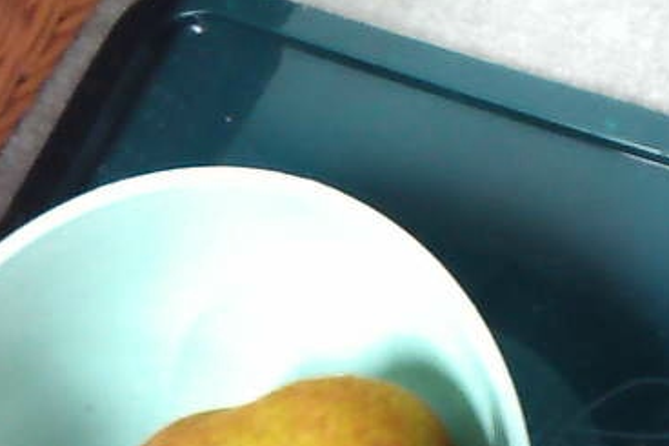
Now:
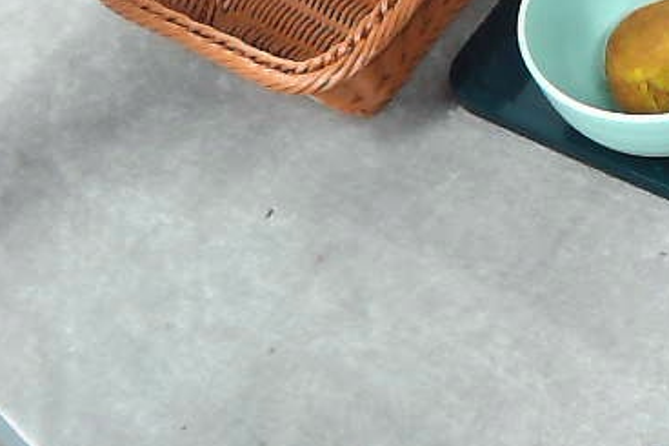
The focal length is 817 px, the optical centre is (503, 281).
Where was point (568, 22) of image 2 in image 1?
out of view
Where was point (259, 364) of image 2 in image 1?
out of view
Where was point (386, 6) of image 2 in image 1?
out of view
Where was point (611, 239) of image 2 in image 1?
out of view
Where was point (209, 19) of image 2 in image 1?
out of view
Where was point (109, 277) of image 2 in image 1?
out of view
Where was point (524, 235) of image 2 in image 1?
out of view
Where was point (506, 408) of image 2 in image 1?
out of view
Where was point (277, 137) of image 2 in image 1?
out of view
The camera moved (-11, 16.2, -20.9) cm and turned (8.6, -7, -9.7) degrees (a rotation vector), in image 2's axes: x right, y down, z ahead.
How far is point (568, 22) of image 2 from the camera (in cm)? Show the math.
In image 1: out of view, so can't triangulate
Estimated depth ≈ 37.1 cm
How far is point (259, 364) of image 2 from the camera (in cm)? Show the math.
In image 1: out of view, so can't triangulate
Estimated depth ≈ 37.2 cm
